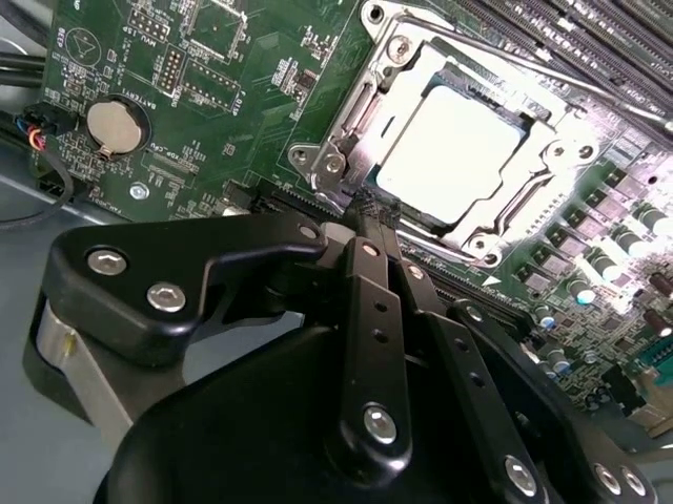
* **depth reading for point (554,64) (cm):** 14.1
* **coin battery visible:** true
